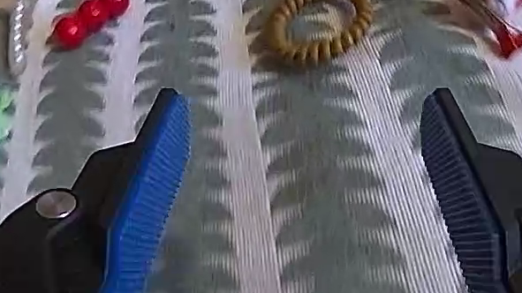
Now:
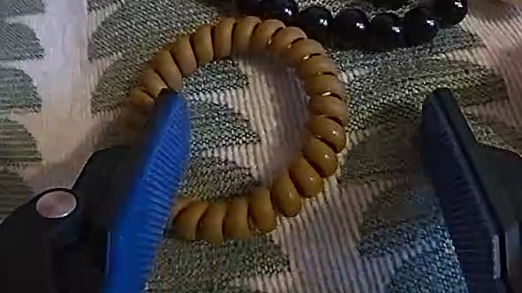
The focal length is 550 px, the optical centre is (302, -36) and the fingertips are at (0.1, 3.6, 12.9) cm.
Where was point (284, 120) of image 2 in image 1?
[344, 22]
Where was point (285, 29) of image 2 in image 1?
out of view
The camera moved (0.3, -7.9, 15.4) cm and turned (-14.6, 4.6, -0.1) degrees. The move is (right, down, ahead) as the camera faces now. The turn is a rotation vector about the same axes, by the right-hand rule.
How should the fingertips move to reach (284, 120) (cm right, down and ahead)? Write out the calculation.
Same point in image 1: (344, 22)
Lens distortion: small
Corrected for the turn = (344, 22) rotated by (14.6, -4.6, 0.1) degrees = (300, -119)
Disparity in y = -119 − 120 = -239 px
Pixels from centre = -119 − (-36) = -83 px
Depth = (focal length × move down − pixels from centre × move ahead) / disparity = (550 × (-7.9) − (-83) × 15.4) / (-239) = (-4345 − (-1278.2)) / (-239) = -3066.8 / (-239) = 12.8 cm
Right of the camera = (x − centre x) × depth / focal length = (284 − 302) × 12.8 / 550 = -0.4 cm
Down from the camera = (y − centre y) × depth / focal length = (120 − (-36)) × 12.8 / 550 = 3.6 cm
Offset = (right, down, depth) − fingertips = (-0.4, 3.6, 12.8) − (0.1, 3.6, 12.9) = (-0.5, 0.0, -0.1) cm
Would closing now pinch that exact spot? yes
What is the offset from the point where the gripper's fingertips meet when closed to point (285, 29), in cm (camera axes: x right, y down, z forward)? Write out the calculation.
Same point in image 1: out of view, so can't triangulate
Estimated depth ≈ 13.5 cm
Right of the camera = (x − centre x) × depth / focal length = (285 − 302) × 13.5 / 550 = -0.4 cm
Down from the camera = (y − centre y) × depth / focal length = (29 − (-36)) × 13.5 / 550 = 1.6 cm
Offset = (right, down, depth) − fingertips = (-0.4, 1.6, 13.5) − (0.1, 3.6, 12.9) = (-0.5, -2.0, 0.6) cm
Would closing now pinch that exact spot? no
